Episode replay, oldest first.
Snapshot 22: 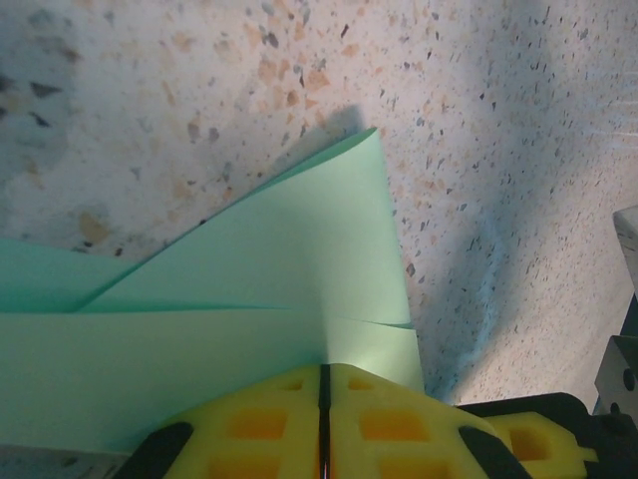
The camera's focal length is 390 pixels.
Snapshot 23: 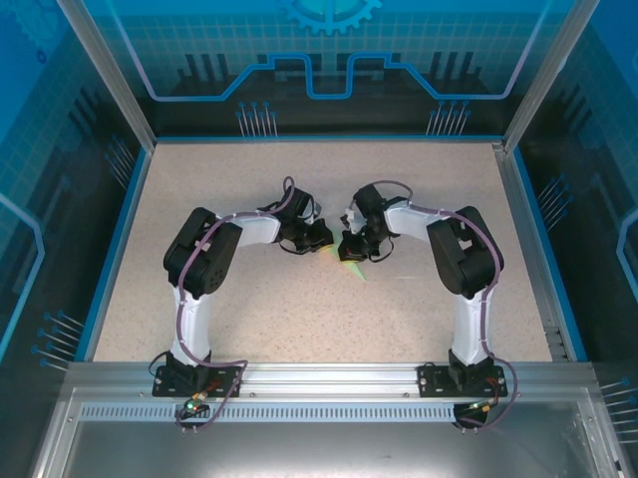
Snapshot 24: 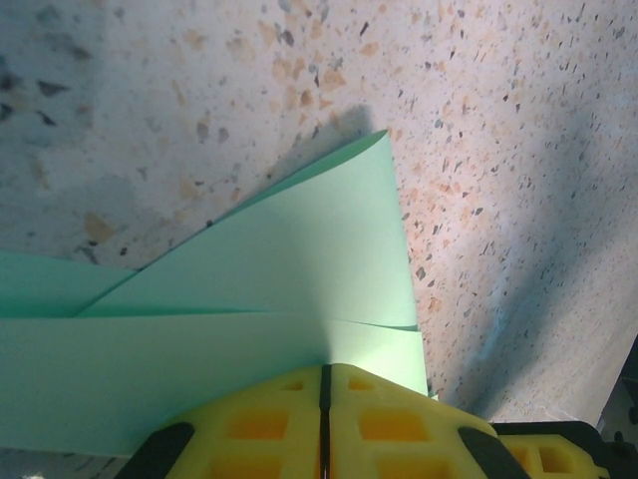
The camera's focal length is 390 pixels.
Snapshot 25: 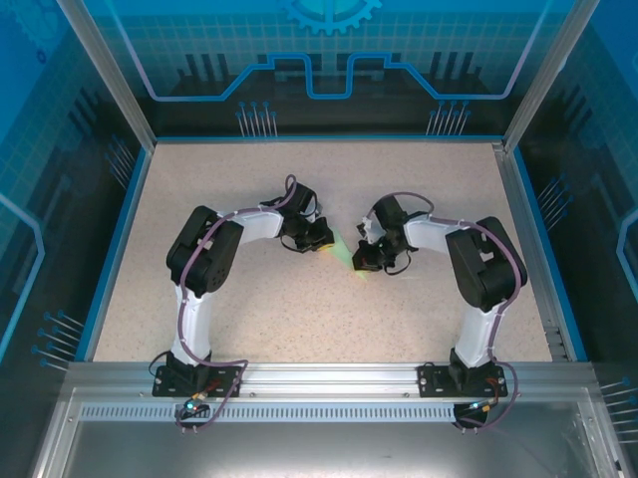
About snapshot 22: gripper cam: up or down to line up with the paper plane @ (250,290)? Up.
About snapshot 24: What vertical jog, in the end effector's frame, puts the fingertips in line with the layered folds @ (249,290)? 3.3cm up.
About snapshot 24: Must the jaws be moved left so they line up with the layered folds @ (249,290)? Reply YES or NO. YES.
